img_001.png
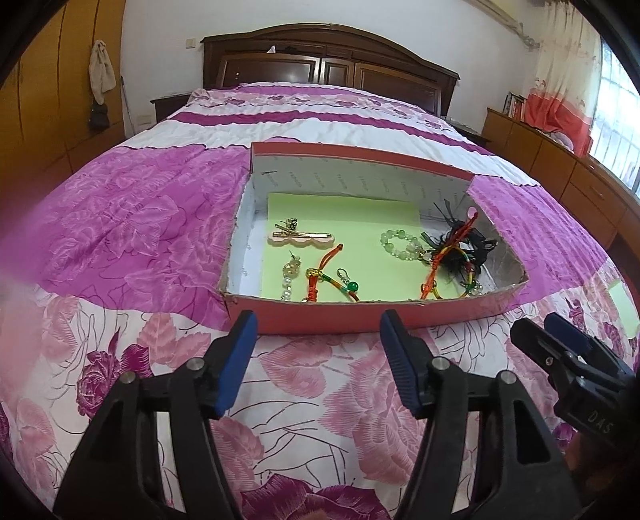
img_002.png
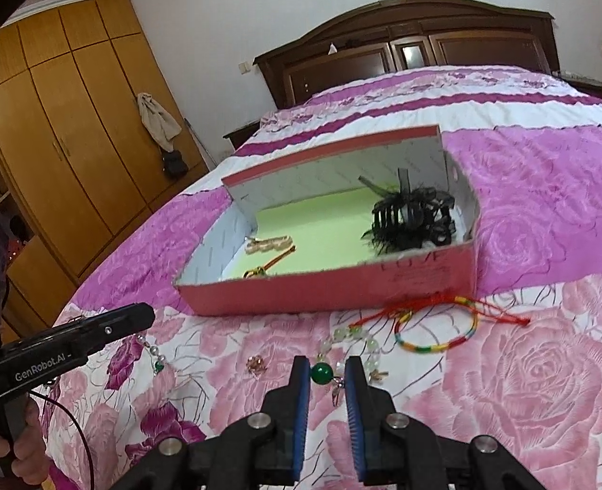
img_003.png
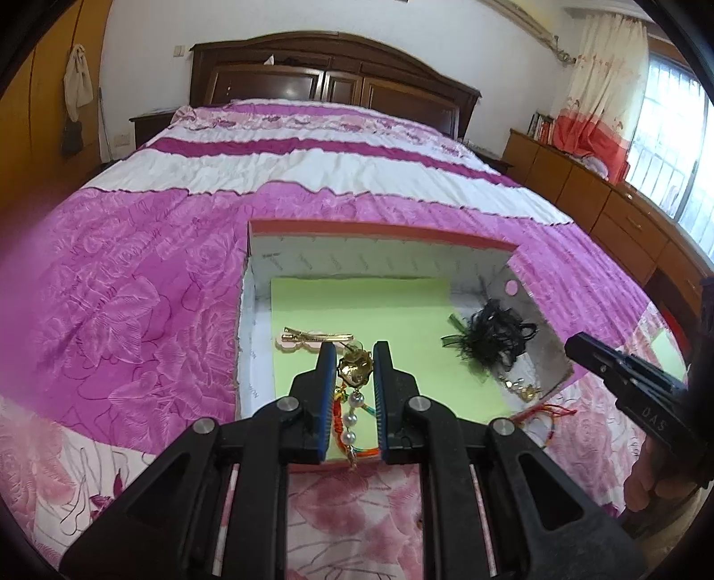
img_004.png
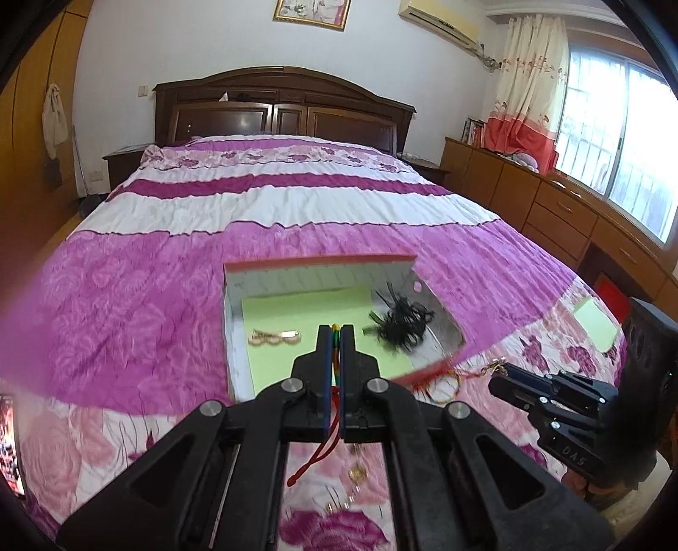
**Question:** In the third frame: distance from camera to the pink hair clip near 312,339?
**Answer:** It's 21.8 centimeters away.

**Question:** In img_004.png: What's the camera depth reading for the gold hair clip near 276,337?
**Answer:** I'd say 31.1 centimeters.

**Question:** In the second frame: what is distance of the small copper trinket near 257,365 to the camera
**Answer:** I'd estimate 21.3 centimeters.

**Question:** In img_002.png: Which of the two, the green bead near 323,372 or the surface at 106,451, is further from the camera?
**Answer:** That's the surface at 106,451.

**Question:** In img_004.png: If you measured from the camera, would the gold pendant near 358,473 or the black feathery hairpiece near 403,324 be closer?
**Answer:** the gold pendant

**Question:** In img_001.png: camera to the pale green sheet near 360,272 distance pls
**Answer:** 22.8 centimeters from the camera.

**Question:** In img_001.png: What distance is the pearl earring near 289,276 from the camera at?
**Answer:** It's roughly 21.3 centimeters from the lens.

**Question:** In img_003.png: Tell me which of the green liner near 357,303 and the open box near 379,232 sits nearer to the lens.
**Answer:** The nearer one is the open box.

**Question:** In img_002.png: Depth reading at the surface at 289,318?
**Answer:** Depth: 24.2 centimeters.

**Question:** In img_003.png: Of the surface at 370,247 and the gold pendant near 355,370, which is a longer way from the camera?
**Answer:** That's the surface at 370,247.

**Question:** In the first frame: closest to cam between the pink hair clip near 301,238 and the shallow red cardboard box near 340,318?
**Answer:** It's the shallow red cardboard box.

